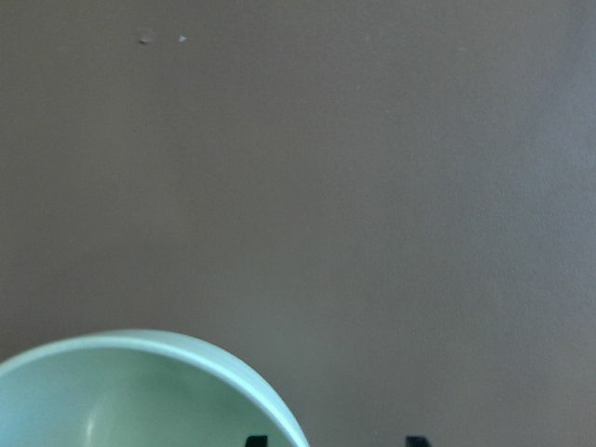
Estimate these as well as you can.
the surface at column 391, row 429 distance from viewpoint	7.3 in.
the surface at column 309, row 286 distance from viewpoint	7.1 in.
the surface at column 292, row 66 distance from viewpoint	6.9 in.
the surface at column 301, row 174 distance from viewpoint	7.0 in.
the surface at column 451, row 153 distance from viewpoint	6.9 in.
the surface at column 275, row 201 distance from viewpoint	7.0 in.
